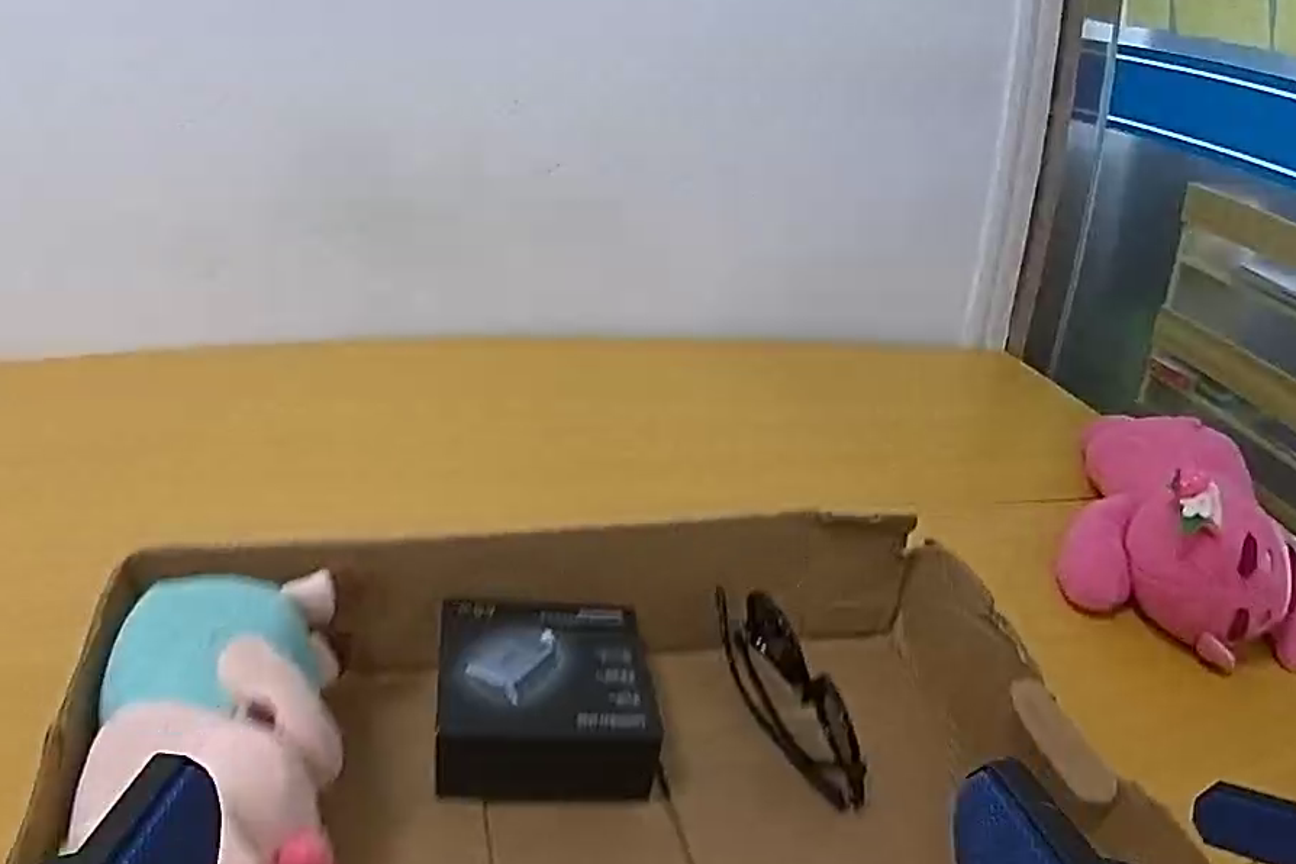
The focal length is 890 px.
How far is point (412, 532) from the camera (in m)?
0.61
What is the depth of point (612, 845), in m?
0.38
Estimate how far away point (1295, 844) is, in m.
0.16
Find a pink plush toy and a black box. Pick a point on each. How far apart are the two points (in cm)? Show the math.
Pink plush toy: pixel (1176, 540), depth ≈ 52.0 cm
Black box: pixel (547, 696), depth ≈ 40.0 cm
Gap across the image ≈ 43.1 cm
Depth gap = 52.0 - 40.0 = 12.0 cm
Distance = √(gap across the image² + depth gap²) = √(43.1² + 12.0²) = 44.7 cm
